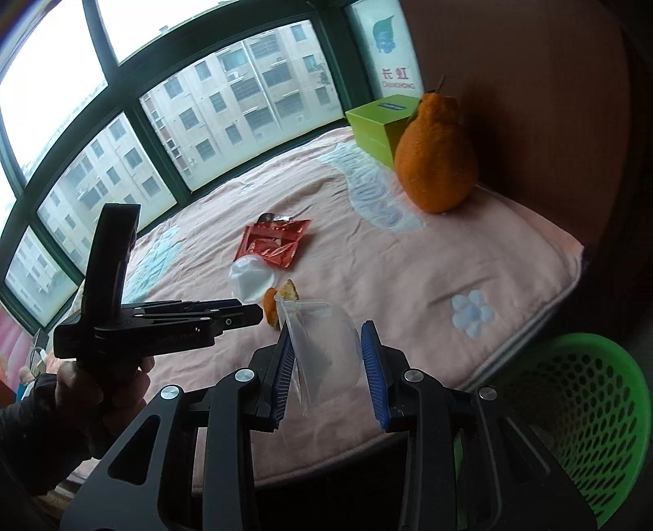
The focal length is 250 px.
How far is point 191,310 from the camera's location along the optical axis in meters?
0.206

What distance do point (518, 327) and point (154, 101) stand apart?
2.913 feet

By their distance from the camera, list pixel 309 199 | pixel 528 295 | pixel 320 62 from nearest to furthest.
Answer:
pixel 528 295 < pixel 309 199 < pixel 320 62

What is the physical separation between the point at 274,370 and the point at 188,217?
0.638 meters

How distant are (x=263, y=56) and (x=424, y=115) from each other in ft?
1.957

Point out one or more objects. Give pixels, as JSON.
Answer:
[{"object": "clear cup", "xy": [322, 347]}, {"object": "green basket", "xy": [591, 416]}]

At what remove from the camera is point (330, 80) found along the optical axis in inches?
24.99

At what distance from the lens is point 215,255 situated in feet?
1.312

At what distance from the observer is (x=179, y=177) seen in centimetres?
63.6

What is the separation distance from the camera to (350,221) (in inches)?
13.21

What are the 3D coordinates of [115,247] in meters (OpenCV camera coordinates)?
(-0.135, -0.010, 0.116)

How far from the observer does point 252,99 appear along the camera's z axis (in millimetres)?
599

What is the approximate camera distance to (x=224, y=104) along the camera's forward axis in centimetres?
57.8

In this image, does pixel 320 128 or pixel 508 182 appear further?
pixel 320 128

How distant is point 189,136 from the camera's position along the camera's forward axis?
23.24 inches

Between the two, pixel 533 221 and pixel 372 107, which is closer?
pixel 533 221

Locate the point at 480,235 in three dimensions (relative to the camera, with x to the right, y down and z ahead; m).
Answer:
(0.165, -0.030, 0.238)

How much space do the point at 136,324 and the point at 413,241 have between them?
0.882ft
